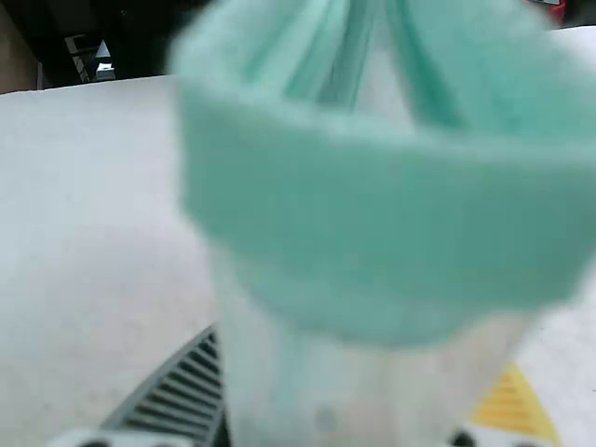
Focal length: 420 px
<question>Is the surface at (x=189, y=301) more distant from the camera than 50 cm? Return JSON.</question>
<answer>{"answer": false}</answer>
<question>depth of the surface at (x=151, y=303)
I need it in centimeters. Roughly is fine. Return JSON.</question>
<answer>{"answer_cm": 26}</answer>
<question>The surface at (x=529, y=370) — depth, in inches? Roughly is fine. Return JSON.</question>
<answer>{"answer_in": 9}</answer>
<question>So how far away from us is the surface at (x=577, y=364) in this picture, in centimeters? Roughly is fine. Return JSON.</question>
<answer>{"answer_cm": 24}</answer>
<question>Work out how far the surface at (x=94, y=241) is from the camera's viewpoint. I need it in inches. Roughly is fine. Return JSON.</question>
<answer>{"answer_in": 12}</answer>
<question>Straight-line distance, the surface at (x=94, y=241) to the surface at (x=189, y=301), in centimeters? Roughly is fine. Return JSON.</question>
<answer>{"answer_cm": 9}</answer>
